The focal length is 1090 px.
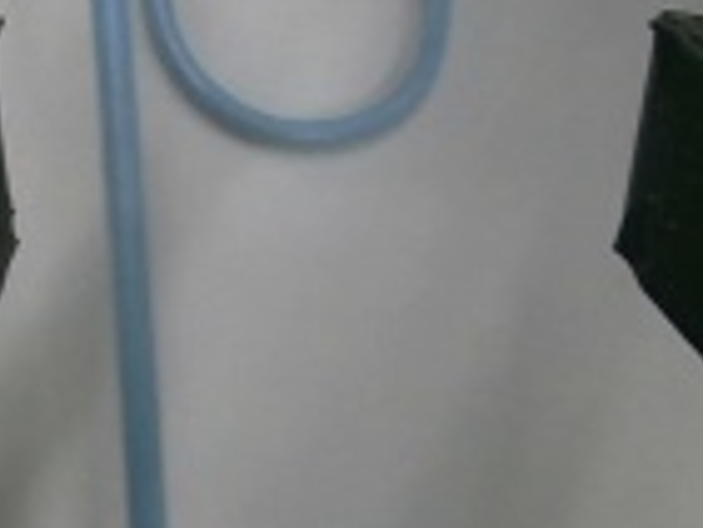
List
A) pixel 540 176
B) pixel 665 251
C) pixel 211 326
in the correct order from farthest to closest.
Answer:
1. pixel 540 176
2. pixel 211 326
3. pixel 665 251

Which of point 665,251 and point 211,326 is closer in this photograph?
point 665,251

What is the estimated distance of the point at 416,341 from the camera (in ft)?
0.549

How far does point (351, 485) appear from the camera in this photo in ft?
0.519

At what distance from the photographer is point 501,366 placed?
0.171m

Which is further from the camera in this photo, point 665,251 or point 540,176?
point 540,176

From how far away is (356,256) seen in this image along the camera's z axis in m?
0.167

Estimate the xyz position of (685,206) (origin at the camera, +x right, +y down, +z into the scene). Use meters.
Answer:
(0.032, -0.006, 0.108)

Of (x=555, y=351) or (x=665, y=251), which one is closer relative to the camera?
(x=665, y=251)

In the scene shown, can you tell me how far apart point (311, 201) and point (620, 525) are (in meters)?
0.068

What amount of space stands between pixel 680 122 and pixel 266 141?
7.4 centimetres

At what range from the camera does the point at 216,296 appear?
0.517ft

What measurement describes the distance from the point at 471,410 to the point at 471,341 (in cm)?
1.1

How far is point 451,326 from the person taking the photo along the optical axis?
0.170 m

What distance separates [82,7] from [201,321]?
0.169 feet

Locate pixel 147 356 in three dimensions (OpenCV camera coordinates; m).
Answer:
(-0.029, 0.013, 0.152)

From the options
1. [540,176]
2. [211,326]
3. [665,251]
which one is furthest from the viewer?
[540,176]

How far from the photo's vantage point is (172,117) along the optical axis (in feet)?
0.531

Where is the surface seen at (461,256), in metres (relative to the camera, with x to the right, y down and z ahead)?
(0.017, -0.001, 0.173)

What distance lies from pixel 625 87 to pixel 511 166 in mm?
29

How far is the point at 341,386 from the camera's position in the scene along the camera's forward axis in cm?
16.1

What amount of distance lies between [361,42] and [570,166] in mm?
41

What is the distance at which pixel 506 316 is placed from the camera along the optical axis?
17.3 centimetres
